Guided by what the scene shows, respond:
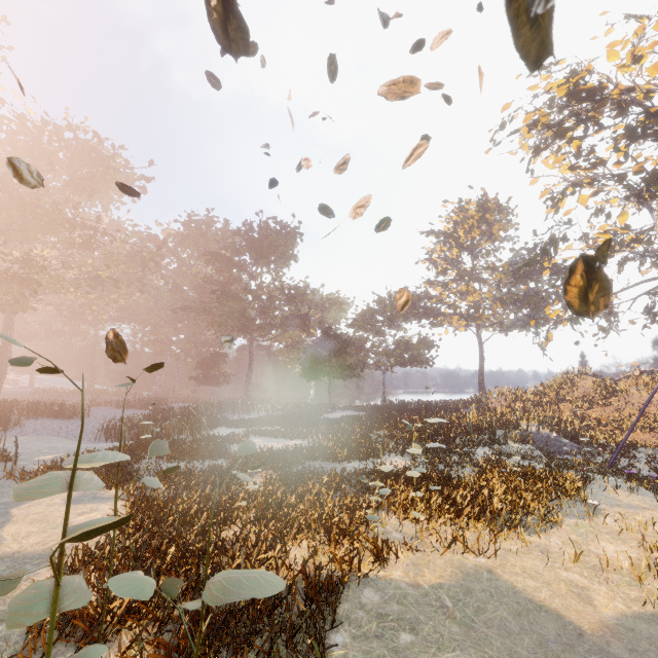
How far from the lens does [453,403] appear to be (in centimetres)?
3559

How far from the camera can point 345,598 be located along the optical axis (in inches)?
185

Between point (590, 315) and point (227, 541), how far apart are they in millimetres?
6982

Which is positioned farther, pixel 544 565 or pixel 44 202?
pixel 44 202

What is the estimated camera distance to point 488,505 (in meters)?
8.00

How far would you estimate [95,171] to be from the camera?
4391 centimetres

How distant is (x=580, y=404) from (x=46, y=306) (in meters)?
76.5

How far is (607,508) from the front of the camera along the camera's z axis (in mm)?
8039

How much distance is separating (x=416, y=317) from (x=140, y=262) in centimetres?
4013

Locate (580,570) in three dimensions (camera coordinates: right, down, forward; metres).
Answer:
(4.35, 4.18, 5.70)

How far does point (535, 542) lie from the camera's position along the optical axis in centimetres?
654

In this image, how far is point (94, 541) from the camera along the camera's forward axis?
20.7ft

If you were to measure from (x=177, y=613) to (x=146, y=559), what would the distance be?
141 centimetres

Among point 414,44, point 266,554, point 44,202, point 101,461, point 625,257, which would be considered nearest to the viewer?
point 101,461

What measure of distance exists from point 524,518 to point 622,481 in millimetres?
5110

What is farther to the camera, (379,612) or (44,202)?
(44,202)

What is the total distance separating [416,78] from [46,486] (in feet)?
11.9

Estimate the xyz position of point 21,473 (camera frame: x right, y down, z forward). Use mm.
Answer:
(-9403, 4411, 10047)

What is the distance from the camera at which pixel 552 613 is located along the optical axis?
468cm

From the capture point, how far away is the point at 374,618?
14.2 ft

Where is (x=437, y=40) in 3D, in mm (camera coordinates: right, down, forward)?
(1820, -4838, 5520)

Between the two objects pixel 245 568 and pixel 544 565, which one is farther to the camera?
pixel 544 565

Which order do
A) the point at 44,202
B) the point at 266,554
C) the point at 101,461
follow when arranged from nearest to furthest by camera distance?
the point at 101,461, the point at 266,554, the point at 44,202
